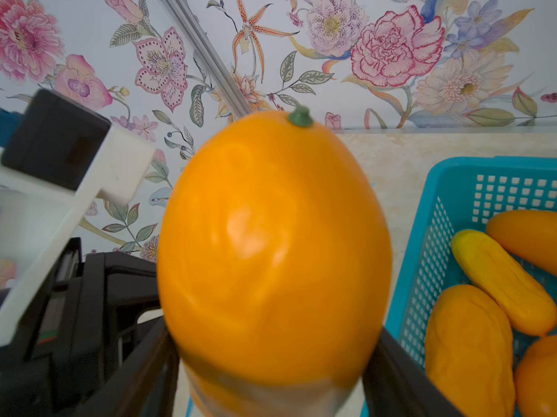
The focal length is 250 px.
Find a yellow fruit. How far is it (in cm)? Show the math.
Location: (490, 266)
Edge pixels: (489, 295), (521, 266)
Span in the image = √((521 − 489)² + (295 − 266)²) = 43 px
True span ≈ 4.6 cm
Depth = focal length × true span / span in the image = 250 × 4.6 / 43 = 26.7 cm
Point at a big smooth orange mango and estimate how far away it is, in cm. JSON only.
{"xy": [274, 260], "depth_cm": 5.7}
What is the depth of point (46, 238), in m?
0.10
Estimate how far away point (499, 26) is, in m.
0.35
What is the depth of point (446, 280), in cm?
32.4
